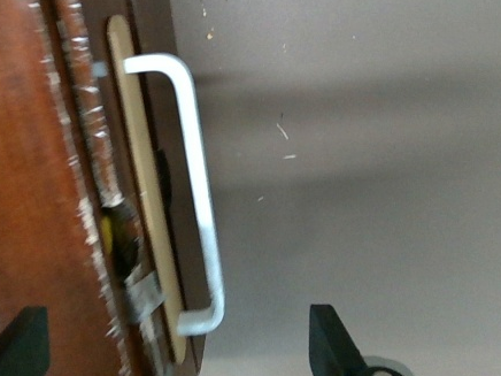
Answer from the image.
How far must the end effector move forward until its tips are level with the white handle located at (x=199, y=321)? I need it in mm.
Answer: about 98 mm
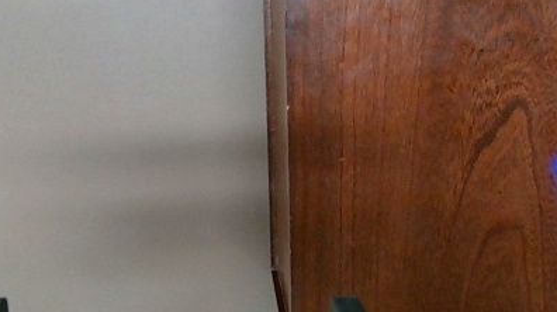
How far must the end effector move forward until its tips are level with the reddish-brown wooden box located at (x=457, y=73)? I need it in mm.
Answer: about 206 mm
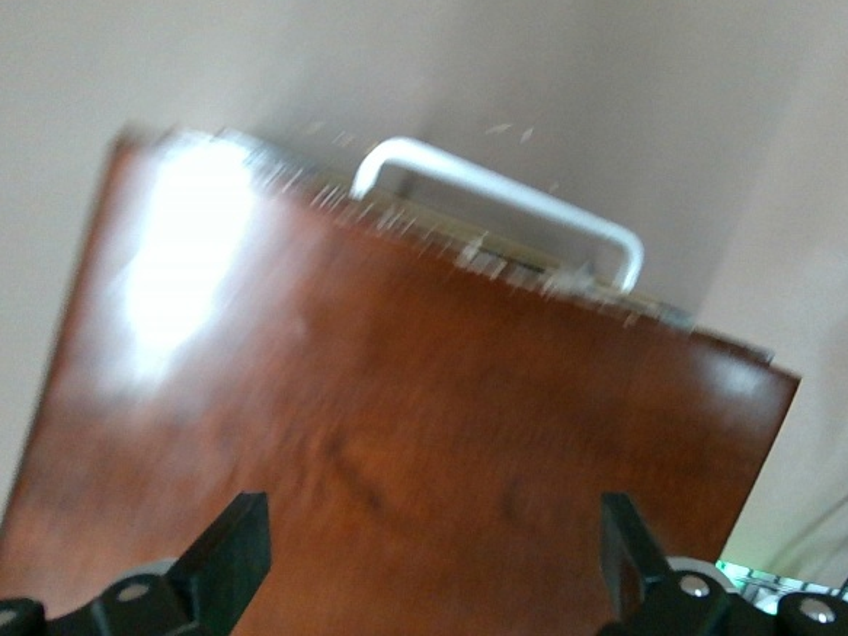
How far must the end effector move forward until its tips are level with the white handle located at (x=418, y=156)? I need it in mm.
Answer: about 144 mm
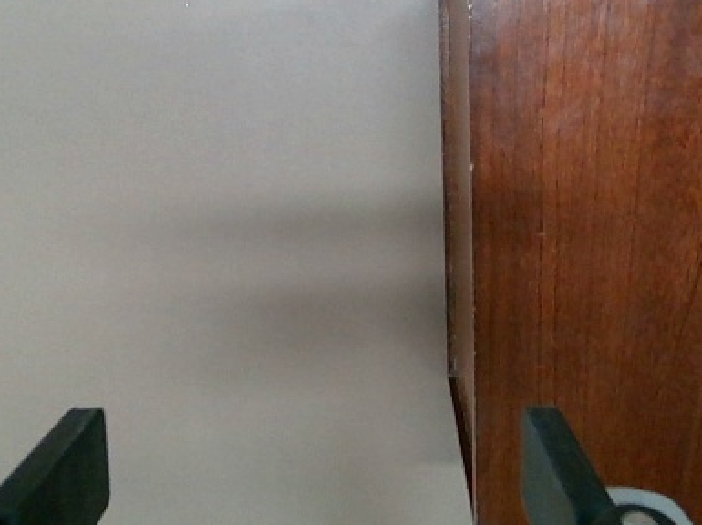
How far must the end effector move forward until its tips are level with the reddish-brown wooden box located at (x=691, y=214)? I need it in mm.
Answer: about 211 mm
